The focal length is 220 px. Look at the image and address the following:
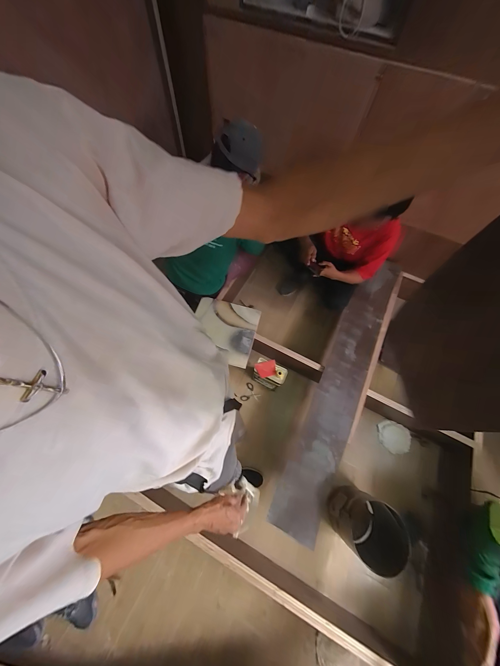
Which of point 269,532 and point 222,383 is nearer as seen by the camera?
point 222,383

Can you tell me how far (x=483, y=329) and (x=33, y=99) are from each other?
4.122 ft

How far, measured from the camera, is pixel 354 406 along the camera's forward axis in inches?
43.54

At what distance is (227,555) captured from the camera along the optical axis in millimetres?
893

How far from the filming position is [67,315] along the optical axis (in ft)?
0.498

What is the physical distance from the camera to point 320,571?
1.125 m

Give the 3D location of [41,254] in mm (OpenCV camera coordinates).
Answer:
(-131, -50, 138)

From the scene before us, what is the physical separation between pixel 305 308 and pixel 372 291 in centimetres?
45.6

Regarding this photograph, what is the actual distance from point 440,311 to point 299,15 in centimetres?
142.2

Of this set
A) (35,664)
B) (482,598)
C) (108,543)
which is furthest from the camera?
(35,664)

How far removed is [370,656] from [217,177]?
59.75 inches

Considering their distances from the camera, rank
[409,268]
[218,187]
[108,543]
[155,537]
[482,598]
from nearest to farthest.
[218,187] → [108,543] → [155,537] → [482,598] → [409,268]

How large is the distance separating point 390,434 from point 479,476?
0.371 meters

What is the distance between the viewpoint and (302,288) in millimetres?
1688

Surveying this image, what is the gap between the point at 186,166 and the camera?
21.3 centimetres

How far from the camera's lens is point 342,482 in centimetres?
116.1

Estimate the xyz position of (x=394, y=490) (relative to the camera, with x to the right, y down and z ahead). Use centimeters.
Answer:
(77.4, 84.5, 116.9)

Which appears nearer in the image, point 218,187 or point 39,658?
point 218,187

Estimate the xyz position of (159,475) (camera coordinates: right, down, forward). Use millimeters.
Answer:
(-130, 206, 314)

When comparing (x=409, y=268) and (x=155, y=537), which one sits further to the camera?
(x=409, y=268)

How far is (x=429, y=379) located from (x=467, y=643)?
2.808 ft

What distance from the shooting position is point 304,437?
1.097 m

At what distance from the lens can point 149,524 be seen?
0.389 meters
